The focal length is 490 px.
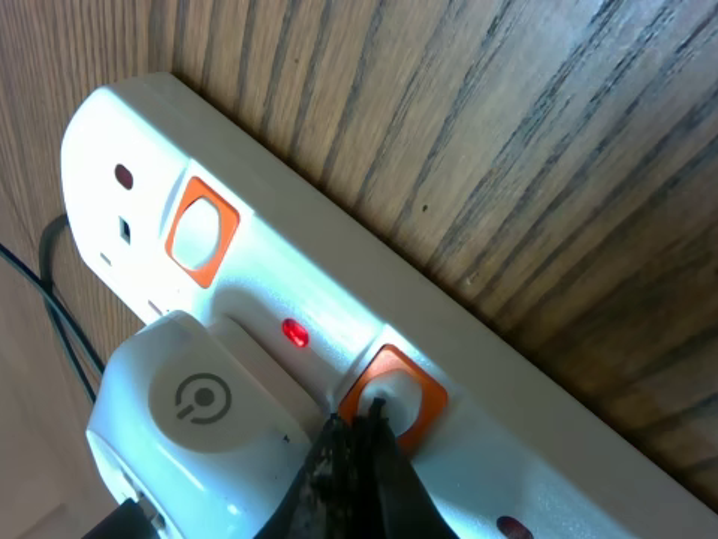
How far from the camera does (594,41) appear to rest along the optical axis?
0.216 feet

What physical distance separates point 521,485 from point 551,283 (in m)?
0.037

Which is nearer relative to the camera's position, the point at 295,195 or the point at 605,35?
the point at 605,35

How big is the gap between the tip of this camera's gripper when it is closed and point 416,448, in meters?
0.010

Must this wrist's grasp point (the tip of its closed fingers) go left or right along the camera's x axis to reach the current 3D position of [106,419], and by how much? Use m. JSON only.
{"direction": "left", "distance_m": 0.047}

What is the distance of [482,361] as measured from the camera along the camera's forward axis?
0.094m

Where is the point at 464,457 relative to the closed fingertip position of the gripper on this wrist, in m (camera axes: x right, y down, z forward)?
(0.019, 0.001, -0.003)

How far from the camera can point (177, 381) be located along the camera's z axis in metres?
0.087

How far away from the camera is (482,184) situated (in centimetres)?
8.7

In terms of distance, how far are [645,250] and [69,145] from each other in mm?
129

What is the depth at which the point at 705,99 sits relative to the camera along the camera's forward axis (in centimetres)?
6.2

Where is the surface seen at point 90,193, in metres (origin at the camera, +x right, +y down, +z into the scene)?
(-0.070, -0.020, 0.127)

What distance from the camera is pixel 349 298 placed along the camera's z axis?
0.096 metres

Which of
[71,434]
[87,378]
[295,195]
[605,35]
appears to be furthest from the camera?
[71,434]

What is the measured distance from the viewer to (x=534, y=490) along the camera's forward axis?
8.6 cm

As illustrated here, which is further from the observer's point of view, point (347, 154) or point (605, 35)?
point (347, 154)

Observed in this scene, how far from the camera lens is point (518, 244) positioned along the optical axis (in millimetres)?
88

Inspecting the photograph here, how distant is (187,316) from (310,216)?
32 millimetres

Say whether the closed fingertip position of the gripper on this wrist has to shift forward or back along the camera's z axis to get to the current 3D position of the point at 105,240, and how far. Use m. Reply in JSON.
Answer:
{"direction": "forward", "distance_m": 0.041}

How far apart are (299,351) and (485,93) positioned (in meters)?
0.061

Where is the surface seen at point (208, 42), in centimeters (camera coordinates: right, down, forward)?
(-3.5, -5.2, 11.2)

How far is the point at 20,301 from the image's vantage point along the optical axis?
1.173 ft

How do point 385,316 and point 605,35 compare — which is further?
point 385,316

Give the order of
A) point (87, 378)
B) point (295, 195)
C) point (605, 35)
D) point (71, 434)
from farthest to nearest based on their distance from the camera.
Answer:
point (71, 434)
point (87, 378)
point (295, 195)
point (605, 35)

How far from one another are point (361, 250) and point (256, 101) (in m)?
0.043

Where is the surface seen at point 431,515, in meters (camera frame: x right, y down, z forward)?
(0.009, 0.030, 0.059)

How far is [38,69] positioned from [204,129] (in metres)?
0.101
